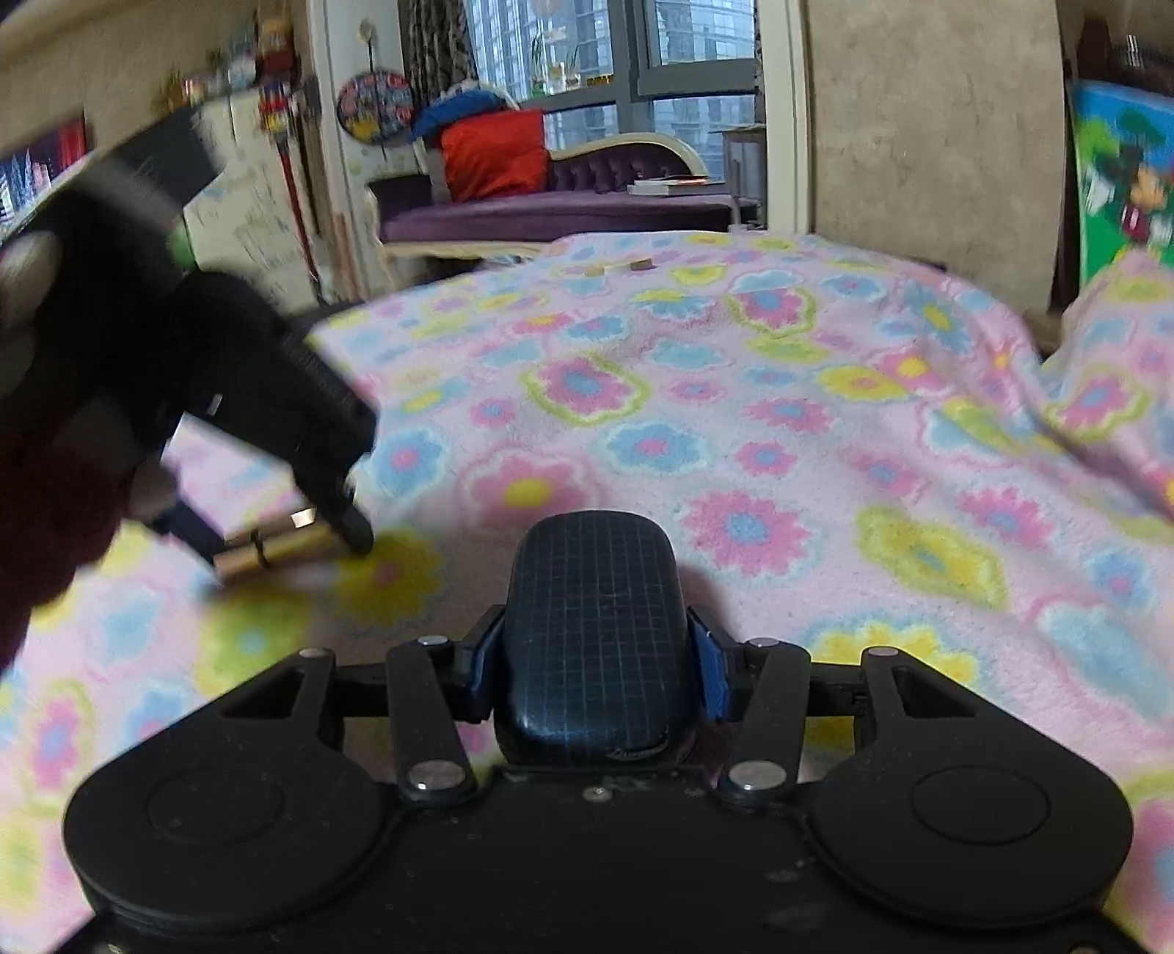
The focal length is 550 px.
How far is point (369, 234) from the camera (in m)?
2.08
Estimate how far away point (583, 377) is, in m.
0.31
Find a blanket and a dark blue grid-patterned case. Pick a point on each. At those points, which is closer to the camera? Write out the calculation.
Blanket: at (853, 448), depth ≈ 22.7 cm
Dark blue grid-patterned case: at (601, 671), depth ≈ 10.1 cm
Depths: 10.1 < 22.7
Closer: dark blue grid-patterned case
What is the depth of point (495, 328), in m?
0.44
